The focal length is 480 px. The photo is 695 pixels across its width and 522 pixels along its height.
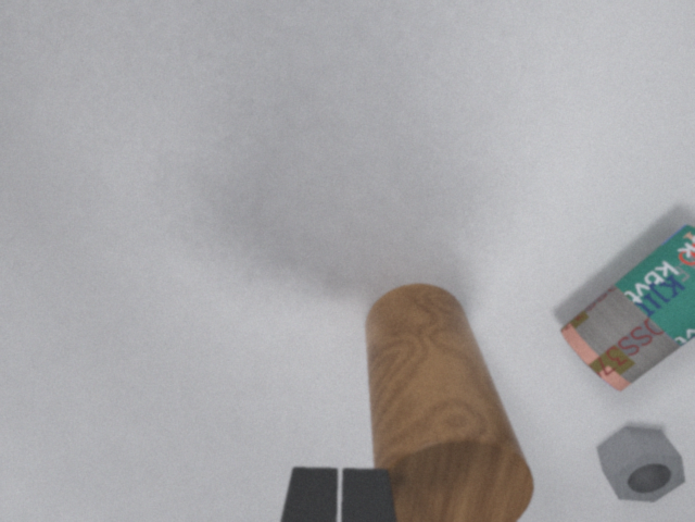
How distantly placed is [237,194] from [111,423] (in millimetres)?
111

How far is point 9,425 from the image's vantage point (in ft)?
0.623

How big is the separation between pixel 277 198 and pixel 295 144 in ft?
0.059

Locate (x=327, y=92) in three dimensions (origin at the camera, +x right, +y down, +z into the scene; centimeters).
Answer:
(-0.6, -4.7, 13.5)

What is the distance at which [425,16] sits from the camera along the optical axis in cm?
12.7

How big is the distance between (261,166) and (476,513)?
0.108 meters

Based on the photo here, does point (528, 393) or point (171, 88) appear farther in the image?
point (528, 393)

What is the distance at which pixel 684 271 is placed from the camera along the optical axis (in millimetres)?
138

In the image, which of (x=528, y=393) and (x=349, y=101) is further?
(x=528, y=393)

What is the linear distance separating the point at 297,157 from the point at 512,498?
10.5 cm

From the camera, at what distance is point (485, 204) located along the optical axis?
0.150 meters

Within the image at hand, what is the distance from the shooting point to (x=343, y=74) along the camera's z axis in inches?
5.23

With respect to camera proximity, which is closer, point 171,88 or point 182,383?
point 171,88

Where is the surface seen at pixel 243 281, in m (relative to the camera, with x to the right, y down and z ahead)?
(-0.035, 0.007, 0.161)

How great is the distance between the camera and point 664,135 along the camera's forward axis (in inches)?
5.54

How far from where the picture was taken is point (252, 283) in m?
0.162

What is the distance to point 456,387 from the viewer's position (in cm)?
11.5
